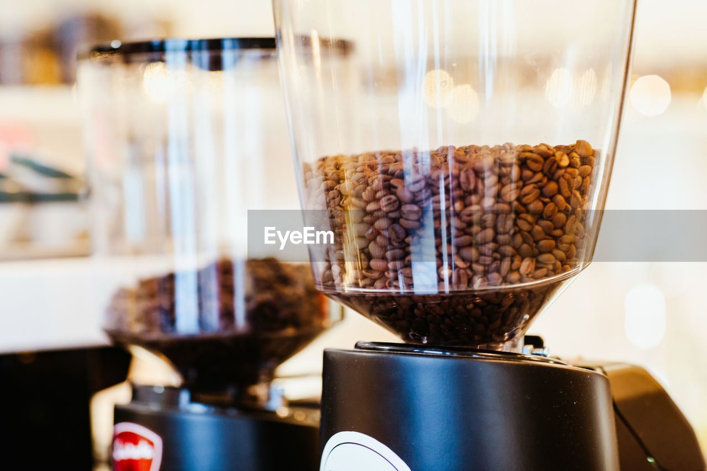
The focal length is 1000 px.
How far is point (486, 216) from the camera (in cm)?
49.4
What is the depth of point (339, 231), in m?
0.531
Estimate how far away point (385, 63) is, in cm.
50.8
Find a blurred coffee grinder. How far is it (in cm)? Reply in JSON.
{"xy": [195, 249], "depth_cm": 68.0}
